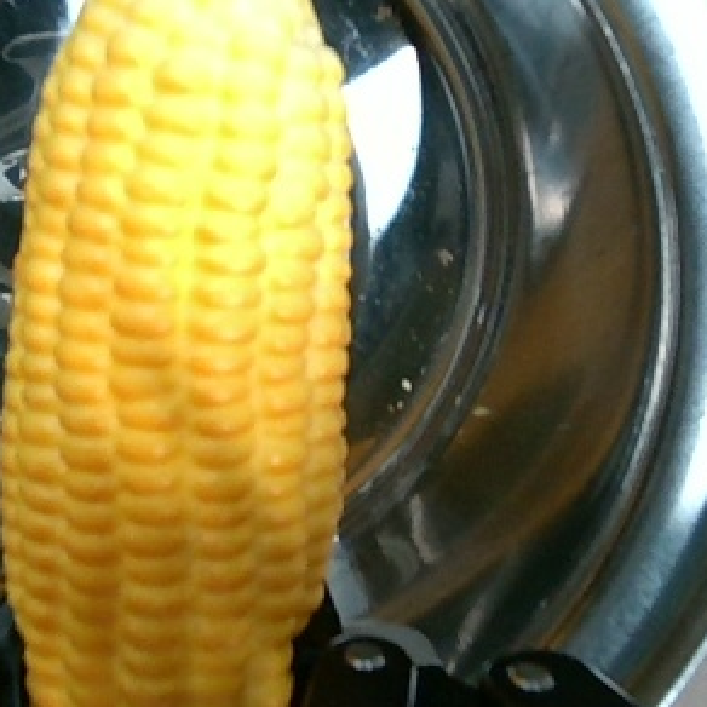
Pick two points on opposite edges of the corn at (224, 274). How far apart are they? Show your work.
Real span ≈ 4.0 cm
Endpoints: (15, 269), (349, 278)
Span in the image = √((349 − 15)² + (278 − 269)²) = 334 px
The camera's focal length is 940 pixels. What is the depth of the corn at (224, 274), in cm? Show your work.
Distance from the camera = focal length × real span ÷ span in the image = 940 × 4.0 ÷ 334 = 11.3 cm
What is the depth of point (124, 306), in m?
0.106
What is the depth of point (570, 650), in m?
0.163
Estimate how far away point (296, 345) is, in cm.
11.0
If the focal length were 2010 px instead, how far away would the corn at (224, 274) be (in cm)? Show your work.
Distance from the camera = focal length × real span ÷ span in the image = 2010 × 4.0 ÷ 334 = 24.1 cm
